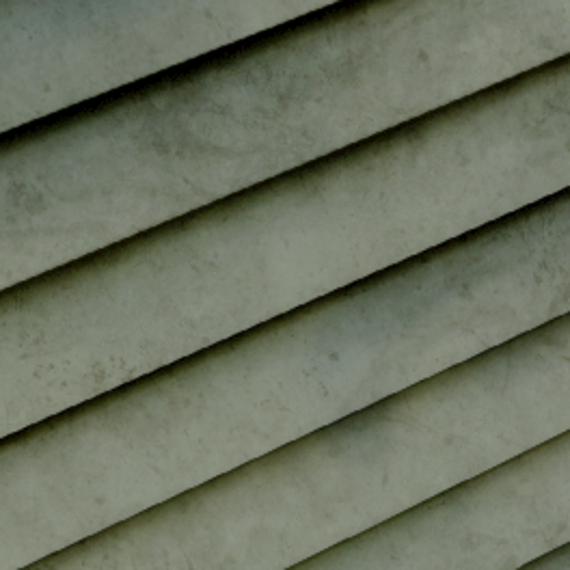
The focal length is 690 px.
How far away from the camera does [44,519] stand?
4.73 ft

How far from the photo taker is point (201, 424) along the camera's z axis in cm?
141

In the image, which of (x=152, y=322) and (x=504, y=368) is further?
(x=504, y=368)

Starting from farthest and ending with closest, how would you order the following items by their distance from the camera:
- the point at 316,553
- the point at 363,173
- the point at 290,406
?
the point at 316,553, the point at 290,406, the point at 363,173

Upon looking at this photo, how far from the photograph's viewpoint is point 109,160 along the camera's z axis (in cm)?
122

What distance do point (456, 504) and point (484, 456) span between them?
123 millimetres

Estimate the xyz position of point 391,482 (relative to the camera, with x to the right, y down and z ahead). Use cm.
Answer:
(22, 38, 151)

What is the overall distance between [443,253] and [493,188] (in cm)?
16

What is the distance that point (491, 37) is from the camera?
1.20 meters

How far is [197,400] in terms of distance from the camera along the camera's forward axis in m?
1.40

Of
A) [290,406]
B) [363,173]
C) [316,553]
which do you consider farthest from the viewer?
[316,553]

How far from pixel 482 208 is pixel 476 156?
103 mm

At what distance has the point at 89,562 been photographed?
1496mm

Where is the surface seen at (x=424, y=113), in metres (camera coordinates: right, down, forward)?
(0.26, -0.33, 1.25)

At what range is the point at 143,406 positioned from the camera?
4.58 feet

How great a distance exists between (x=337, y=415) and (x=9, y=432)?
0.60 meters

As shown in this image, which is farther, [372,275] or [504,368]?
[504,368]

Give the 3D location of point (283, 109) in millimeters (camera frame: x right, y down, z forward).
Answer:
(0, -321, 1213)

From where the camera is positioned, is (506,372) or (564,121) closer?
(564,121)

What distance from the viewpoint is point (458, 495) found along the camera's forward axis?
5.08ft

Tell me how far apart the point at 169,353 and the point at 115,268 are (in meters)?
0.19

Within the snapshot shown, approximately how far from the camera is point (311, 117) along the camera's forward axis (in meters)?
1.22

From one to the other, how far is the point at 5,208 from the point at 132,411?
0.44 meters
